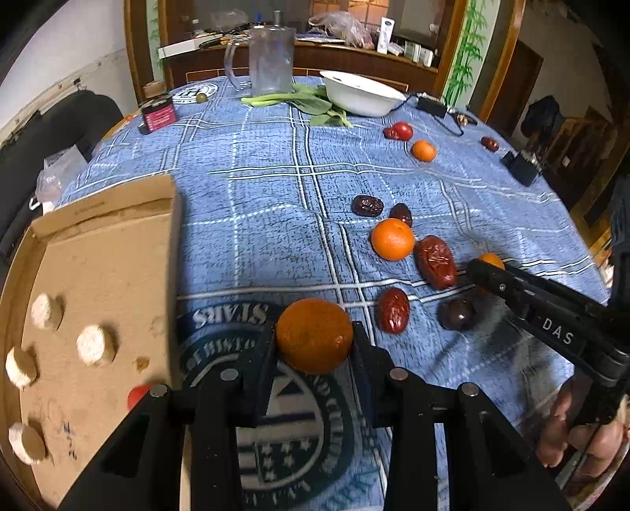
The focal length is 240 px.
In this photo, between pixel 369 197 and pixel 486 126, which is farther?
pixel 486 126

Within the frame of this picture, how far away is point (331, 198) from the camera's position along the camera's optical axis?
21.8 centimetres

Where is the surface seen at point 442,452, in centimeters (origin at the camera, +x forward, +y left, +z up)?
(10.0, -8.0, -11.7)

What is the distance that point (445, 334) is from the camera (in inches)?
5.91

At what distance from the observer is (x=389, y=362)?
3.38 inches

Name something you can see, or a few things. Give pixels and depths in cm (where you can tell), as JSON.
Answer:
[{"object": "clear jug", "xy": [272, 59]}, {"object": "white bowl", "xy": [360, 93], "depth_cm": 29.4}, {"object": "cardboard box", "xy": [99, 275]}, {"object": "red tomato", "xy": [137, 395]}, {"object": "red jar", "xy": [158, 115], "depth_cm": 26.4}, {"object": "orange", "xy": [314, 335], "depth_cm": 9.9}]

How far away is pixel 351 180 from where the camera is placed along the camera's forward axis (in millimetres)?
234

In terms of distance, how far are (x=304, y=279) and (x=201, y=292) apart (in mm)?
73

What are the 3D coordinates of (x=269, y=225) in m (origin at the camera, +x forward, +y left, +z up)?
(0.188, 0.036, 0.031)

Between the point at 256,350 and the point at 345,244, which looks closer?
the point at 256,350

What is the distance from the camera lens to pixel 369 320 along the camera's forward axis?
15.5cm

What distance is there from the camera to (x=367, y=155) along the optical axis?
0.27 meters

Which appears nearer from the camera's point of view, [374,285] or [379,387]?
[379,387]

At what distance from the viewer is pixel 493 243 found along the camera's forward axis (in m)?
0.21

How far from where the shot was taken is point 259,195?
204 mm

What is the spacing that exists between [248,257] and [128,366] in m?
0.12

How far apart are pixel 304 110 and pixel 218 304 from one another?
33.0 centimetres

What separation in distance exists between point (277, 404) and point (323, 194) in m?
0.18
